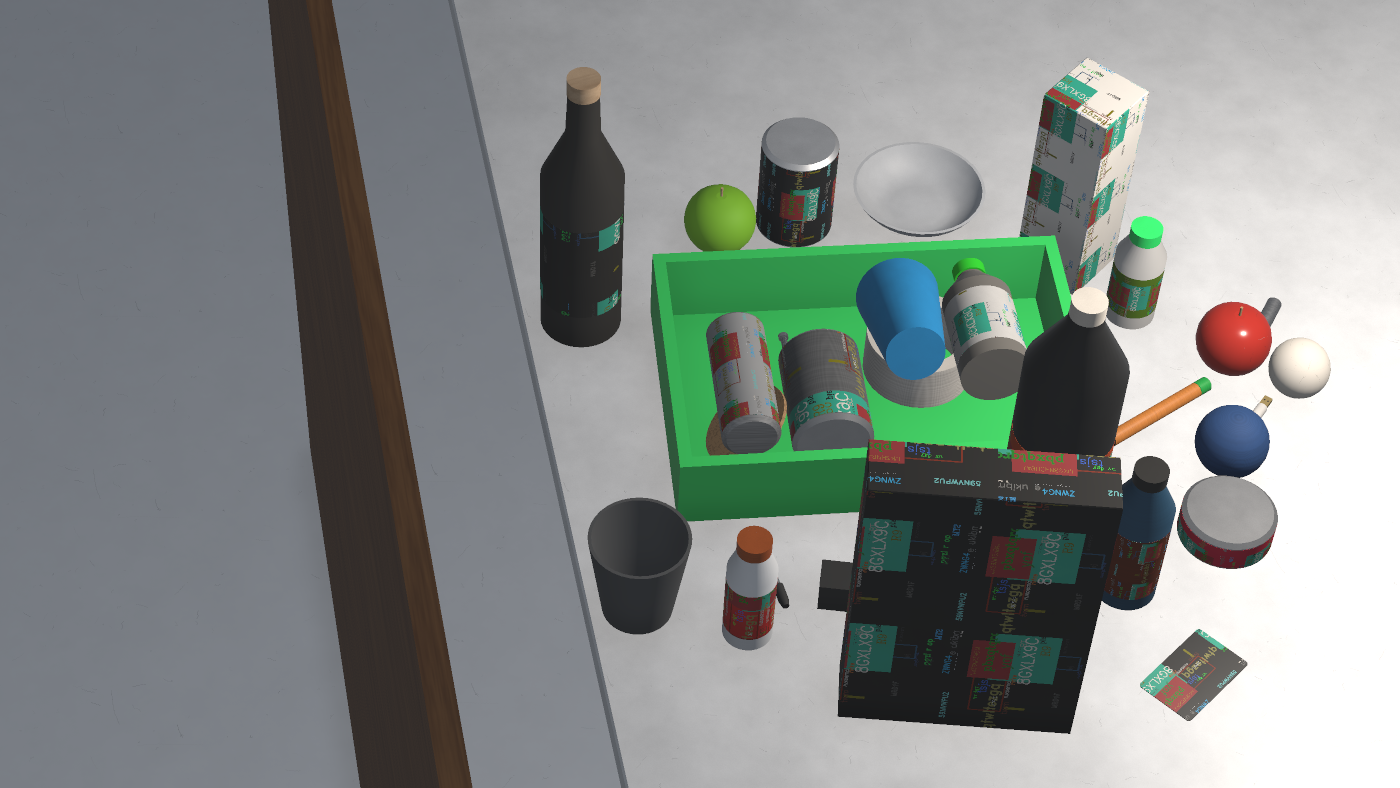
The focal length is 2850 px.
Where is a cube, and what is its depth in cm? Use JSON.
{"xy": [834, 585], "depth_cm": 244.8}
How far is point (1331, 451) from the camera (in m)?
2.614
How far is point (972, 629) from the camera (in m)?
2.293
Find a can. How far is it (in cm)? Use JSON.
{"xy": [825, 391], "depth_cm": 253.6}
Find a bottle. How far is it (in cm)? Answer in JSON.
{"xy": [983, 332], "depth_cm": 253.5}
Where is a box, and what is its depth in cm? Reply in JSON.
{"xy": [976, 584], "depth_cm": 225.0}
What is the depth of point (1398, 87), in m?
2.954
